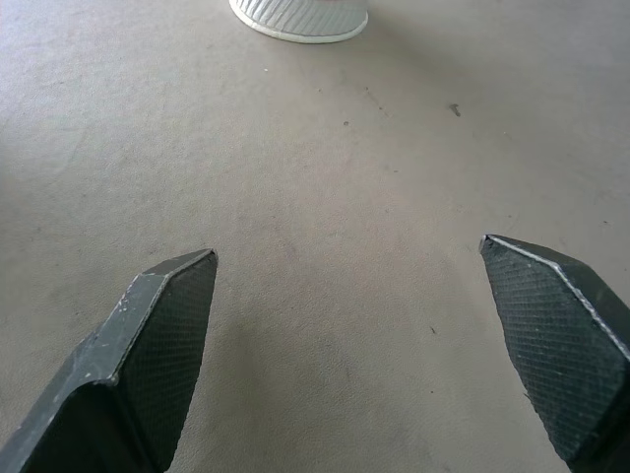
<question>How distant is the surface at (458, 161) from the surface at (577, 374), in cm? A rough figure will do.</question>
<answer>11 centimeters</answer>
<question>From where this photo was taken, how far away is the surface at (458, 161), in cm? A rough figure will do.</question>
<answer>16 centimeters</answer>
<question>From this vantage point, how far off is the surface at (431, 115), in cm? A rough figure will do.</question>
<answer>17 centimeters</answer>
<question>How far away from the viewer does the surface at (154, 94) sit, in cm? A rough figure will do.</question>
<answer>15 centimeters</answer>
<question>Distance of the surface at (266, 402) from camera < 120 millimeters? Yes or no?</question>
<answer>yes</answer>
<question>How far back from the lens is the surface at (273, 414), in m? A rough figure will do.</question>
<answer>0.09 meters</answer>
